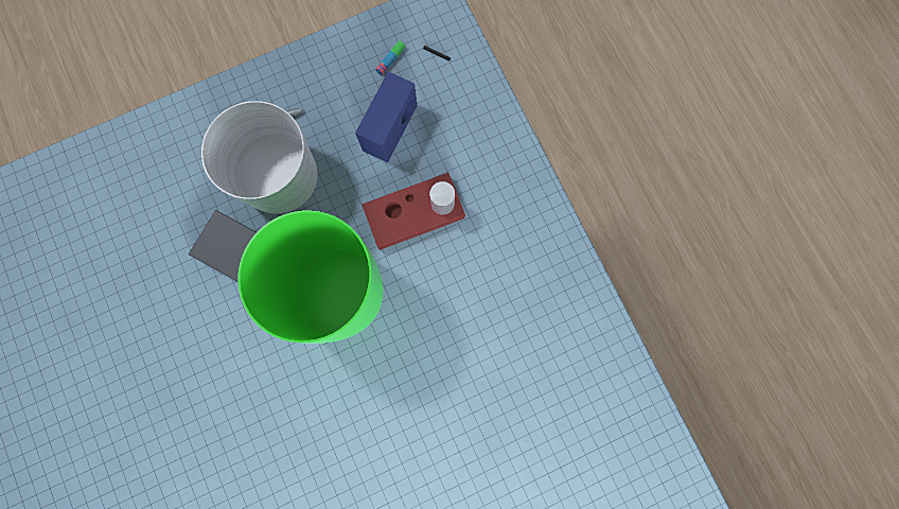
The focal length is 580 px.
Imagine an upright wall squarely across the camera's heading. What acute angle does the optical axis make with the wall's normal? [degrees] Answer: 81
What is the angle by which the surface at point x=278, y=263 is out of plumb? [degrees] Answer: 3
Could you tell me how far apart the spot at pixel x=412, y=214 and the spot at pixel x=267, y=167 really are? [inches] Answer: 7
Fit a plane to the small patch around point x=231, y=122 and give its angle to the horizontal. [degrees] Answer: 86
